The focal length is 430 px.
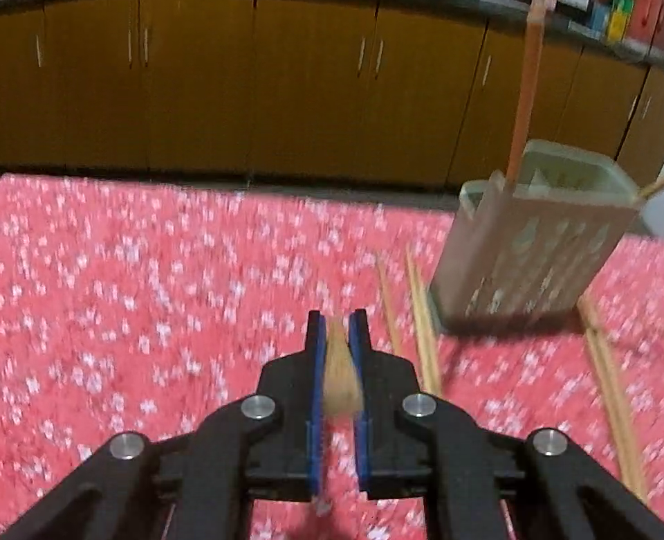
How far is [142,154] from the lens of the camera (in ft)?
4.737

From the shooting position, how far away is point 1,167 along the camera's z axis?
4.730ft

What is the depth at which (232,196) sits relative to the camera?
432mm

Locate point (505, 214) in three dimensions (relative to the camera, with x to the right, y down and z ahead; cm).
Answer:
(10.7, -3.2, 24.6)

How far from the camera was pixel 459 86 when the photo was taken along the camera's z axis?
1345 millimetres

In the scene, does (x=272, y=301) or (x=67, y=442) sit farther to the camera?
(x=272, y=301)

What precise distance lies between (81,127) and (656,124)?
2452 millimetres

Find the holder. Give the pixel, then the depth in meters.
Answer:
(536,246), 0.269 meters

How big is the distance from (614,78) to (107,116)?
198.1 centimetres

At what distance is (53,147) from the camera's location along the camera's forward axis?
4.509ft

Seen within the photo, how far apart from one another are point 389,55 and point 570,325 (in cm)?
117.8

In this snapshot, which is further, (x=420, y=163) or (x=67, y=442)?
(x=420, y=163)

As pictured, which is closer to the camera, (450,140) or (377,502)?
(377,502)

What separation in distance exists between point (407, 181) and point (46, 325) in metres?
1.488

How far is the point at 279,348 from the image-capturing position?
0.308 metres

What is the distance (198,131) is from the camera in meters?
1.404

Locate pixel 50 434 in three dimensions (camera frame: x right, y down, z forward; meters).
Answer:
(-0.184, 0.115, 0.221)

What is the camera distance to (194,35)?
116.0cm

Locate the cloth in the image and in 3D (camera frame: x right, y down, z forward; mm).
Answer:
(97, 309), at (-187, 36, 303)
